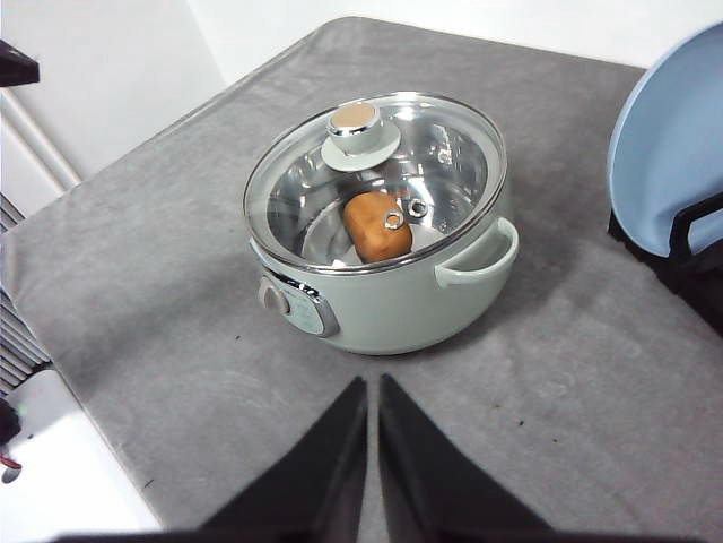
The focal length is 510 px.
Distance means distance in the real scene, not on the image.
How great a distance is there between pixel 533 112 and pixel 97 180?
67.7 cm

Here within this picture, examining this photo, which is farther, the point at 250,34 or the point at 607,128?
the point at 250,34

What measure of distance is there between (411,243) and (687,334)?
24.9 centimetres

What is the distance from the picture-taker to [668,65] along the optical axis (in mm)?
397

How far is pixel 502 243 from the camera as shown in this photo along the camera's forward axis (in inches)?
16.08

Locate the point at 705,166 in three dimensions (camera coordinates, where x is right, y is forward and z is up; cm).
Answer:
(29.8, 45.8, 9.2)

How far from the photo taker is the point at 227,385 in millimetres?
510

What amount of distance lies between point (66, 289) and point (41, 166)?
88.8cm

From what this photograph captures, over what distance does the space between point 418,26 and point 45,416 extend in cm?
83.7

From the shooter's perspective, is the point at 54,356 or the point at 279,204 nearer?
the point at 279,204

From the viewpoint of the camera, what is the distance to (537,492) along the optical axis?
0.380 m

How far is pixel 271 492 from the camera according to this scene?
0.246 feet

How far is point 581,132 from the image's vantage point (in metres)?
0.640

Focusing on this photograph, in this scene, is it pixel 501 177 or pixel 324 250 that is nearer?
pixel 501 177

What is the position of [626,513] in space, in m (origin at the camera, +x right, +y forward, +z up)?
(0.179, 0.360, -0.171)

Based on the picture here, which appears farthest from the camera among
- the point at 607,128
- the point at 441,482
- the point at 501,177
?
the point at 607,128

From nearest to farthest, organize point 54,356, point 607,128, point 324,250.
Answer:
1. point 324,250
2. point 54,356
3. point 607,128

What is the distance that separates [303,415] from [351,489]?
39.5 cm

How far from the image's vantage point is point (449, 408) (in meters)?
0.439

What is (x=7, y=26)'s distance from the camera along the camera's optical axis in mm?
1190

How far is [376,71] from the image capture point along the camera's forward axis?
860 mm

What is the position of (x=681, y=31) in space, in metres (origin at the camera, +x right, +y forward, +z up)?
(0.391, 0.644, 0.301)

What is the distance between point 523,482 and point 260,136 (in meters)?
0.632
